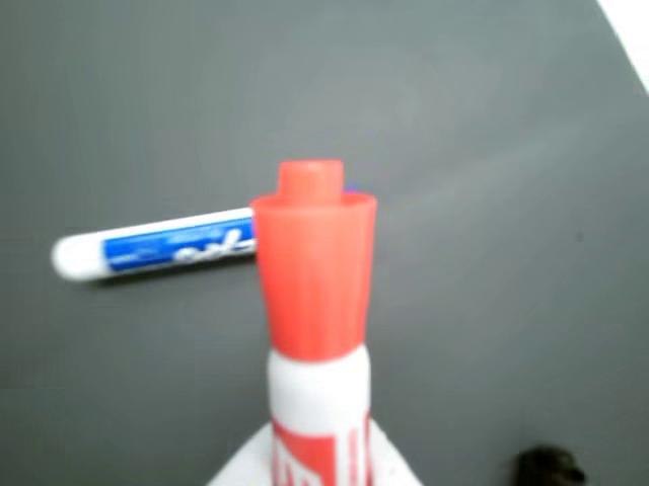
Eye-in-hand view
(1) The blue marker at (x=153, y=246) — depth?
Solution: 0.128m or so.
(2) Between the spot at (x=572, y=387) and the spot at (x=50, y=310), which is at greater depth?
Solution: The spot at (x=50, y=310) is the farther one.
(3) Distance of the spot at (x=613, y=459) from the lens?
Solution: That's 0.129m.
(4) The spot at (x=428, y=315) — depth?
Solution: It's about 0.135m away.
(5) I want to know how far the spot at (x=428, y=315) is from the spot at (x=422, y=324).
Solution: 0.004m
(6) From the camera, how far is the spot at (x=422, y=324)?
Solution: The depth is 0.135m.
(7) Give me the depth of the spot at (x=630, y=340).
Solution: Close to 0.127m.
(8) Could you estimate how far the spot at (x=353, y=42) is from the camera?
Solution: 0.132m.
